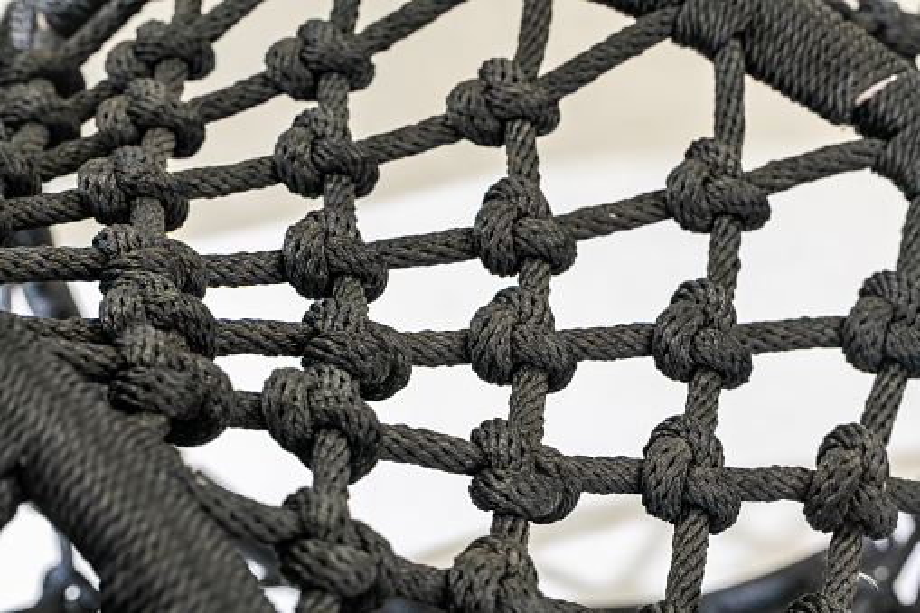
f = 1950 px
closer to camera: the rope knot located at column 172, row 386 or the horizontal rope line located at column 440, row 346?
rope knot
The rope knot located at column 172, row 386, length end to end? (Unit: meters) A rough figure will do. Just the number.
0.03
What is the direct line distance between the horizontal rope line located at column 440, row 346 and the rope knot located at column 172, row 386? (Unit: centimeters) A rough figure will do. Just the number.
10
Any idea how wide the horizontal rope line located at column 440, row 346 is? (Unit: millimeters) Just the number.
8
